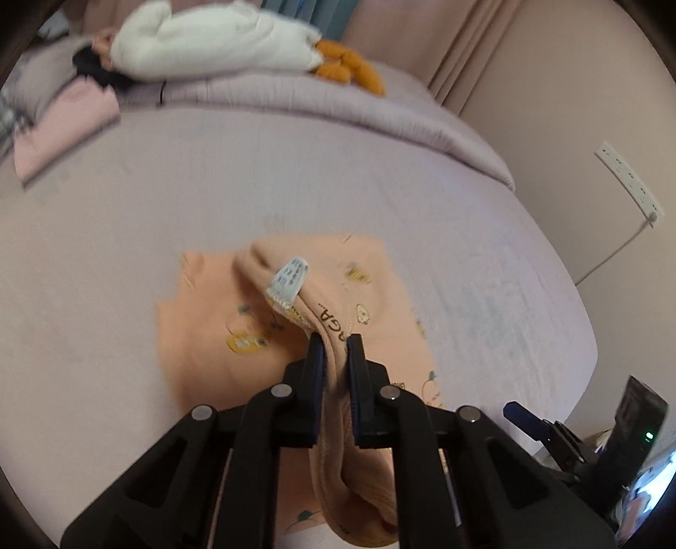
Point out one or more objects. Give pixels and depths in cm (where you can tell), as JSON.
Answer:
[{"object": "white power strip", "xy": [630, 186]}, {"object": "pale blue care label", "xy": [290, 279], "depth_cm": 13.1}]

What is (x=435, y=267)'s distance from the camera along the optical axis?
30.8 centimetres

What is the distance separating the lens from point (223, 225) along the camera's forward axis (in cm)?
24.0

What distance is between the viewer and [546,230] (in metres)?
0.913

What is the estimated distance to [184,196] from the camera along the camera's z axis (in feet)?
0.805

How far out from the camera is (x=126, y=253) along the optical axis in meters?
0.182

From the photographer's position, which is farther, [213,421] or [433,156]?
[433,156]

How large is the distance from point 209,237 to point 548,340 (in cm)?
50.3

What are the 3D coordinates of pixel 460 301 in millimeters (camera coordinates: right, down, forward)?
(146, 30, 288)

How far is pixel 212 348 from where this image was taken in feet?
0.525

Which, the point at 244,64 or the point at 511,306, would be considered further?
the point at 244,64

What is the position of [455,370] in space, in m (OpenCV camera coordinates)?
(0.116, 0.094, 0.227)

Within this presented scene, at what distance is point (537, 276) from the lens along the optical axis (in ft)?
1.382

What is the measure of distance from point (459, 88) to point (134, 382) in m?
1.681

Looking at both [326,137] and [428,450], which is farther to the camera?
[326,137]

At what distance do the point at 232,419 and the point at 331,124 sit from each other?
560mm

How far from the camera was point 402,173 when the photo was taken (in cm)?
44.5

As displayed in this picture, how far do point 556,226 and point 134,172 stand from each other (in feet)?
4.671
